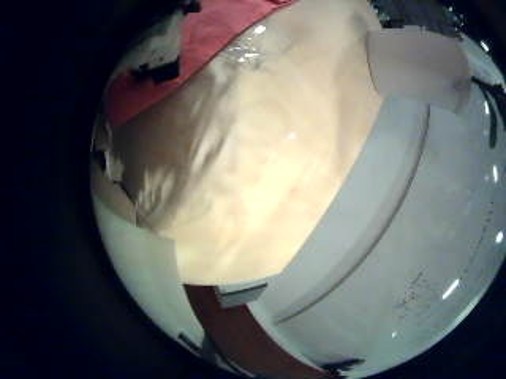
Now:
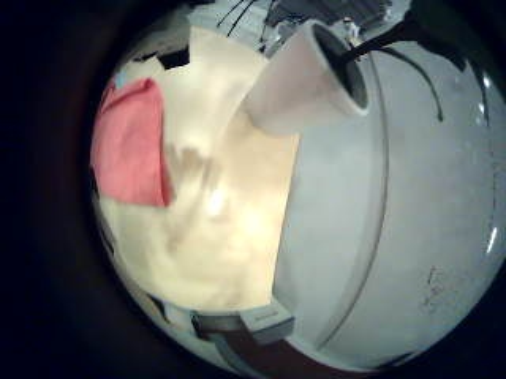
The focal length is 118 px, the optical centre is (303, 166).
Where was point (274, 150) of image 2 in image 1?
[369, 103]
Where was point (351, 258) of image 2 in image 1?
[349, 243]
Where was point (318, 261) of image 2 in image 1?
[312, 236]
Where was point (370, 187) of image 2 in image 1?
[393, 184]
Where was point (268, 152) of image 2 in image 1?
[366, 101]
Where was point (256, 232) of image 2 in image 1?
[322, 185]
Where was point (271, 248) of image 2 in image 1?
[320, 209]
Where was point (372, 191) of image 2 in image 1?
[392, 189]
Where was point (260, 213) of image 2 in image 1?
[336, 163]
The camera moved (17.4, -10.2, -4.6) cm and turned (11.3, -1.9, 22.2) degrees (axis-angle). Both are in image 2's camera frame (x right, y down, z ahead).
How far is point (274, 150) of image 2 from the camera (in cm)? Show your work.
Match in image 1: (369, 103)
Lens distortion: too large to triangulate
Depth by eye ≈ 29.6 cm
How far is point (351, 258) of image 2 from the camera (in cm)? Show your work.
Match in image 1: (349, 243)
Lens distortion: too large to triangulate
Depth by eye ≈ 52.4 cm
